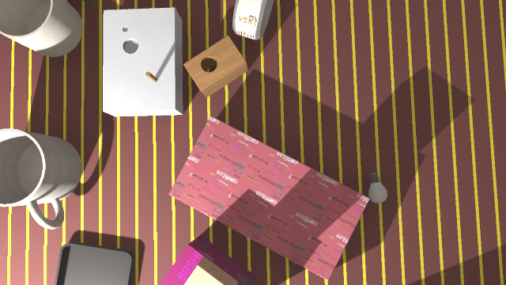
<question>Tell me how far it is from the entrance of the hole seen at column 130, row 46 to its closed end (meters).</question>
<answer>0.008 meters</answer>
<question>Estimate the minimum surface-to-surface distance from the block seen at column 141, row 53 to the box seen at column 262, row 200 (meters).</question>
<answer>0.041 meters</answer>
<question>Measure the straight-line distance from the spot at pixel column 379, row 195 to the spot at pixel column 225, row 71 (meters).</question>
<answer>0.242 meters</answer>
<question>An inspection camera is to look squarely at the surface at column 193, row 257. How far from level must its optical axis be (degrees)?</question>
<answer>90 degrees</answer>
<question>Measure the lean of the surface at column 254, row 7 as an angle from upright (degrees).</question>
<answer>63 degrees</answer>
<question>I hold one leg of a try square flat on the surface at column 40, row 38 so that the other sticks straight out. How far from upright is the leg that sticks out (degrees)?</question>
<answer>89 degrees</answer>
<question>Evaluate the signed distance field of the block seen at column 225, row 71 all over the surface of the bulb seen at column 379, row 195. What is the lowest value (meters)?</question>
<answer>0.206 meters</answer>
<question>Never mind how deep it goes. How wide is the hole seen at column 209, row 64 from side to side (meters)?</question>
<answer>0.020 meters</answer>
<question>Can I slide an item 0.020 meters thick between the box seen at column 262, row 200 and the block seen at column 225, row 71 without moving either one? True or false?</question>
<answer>True</answer>
